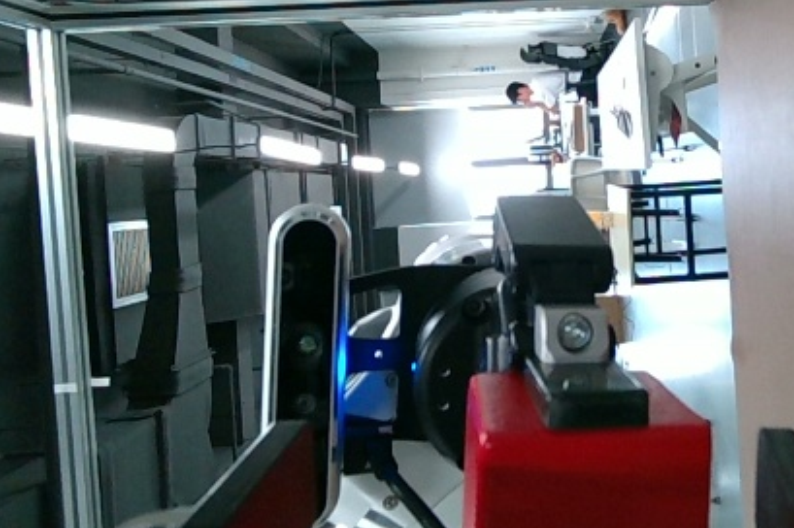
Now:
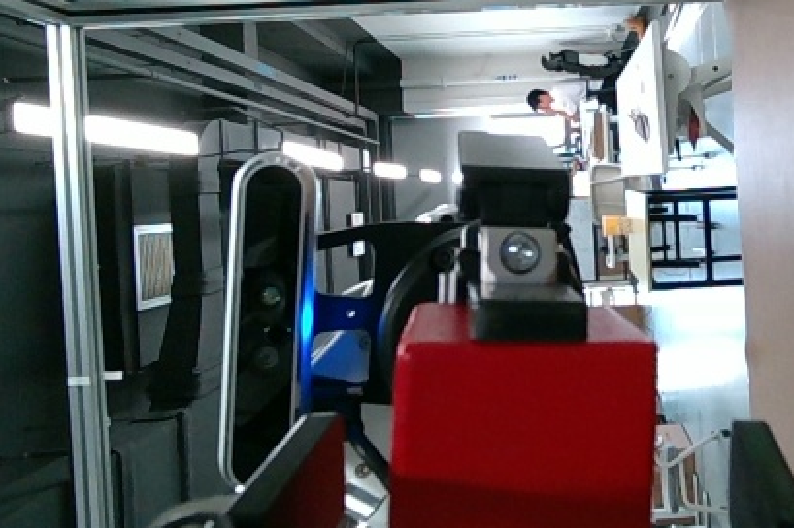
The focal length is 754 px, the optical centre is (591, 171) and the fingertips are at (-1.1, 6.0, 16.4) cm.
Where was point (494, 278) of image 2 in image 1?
[552, 358]
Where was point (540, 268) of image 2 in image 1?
[594, 347]
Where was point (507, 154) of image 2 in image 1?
[551, 229]
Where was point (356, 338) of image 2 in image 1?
[383, 376]
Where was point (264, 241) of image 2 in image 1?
[300, 291]
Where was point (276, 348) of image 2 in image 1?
[315, 395]
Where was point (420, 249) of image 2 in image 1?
[449, 295]
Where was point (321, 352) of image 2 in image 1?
[350, 390]
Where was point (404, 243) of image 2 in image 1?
[431, 287]
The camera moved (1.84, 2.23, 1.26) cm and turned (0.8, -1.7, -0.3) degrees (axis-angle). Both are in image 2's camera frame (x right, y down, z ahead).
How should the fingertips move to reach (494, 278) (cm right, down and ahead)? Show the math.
Match in image 1: (552, 358)
Lens distortion: small
Corrected for the turn = (552, 358) rotated by (-0.8, 1.7, 0.3) degrees = (573, 369)
Shift in y = 369 − 278 = 91 px
Pixels from centre = 369 − 171 = 198 px
Depth = (focal length × move down − pixels from centre × move ahead) / shift = (754 × 2.23 − 198 × 1.26) / 91 = (1681.42 − 249.48) / 91 = 1431.94 / 91 = 15.7 cm
Right of the camera = (x − centre x) × depth / focal length = (494 − 591) × 15.7 / 754 = -2.0 cm
Down from the camera = (y − centre y) × depth / focal length = (278 − 171) × 15.7 / 754 = 2.2 cm
Offset = (right, down, depth) − fingertips = (-2.0, 2.2, 15.7) − (-1.1, 6.0, 16.4) = (-0.9, -3.8, -0.7) cm
Would closing now pinch that exact spot? no
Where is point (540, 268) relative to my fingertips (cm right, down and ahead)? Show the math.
Match in image 1: (594, 347)
Lens distortion: small
Corrected for the turn = (594, 347) rotated by (-0.8, 1.7, 0.3) degrees = (615, 358)
Shift in y = 358 − 268 = 90 px
Pixels from centre = 358 − 171 = 187 px
Depth = (focal length × move down − pixels from centre × move ahead) / shift = (754 × 2.23 − 187 × 1.26) / 90 = (1681.42 − 235.62) / 90 = 1445.8 / 90 = 16.1 cm
Right of the camera = (x − centre x) × depth / focal length = (540 − 591) × 16.1 / 754 = -1.1 cm
Down from the camera = (y − centre y) × depth / focal length = (268 − 171) × 16.1 / 754 = 2.1 cm
Offset = (right, down, depth) − fingertips = (-1.1, 2.1, 16.1) − (-1.1, 6.0, 16.4) = (0.0, -3.9, -0.3) cm
Would closing now pinch that exact spot? no
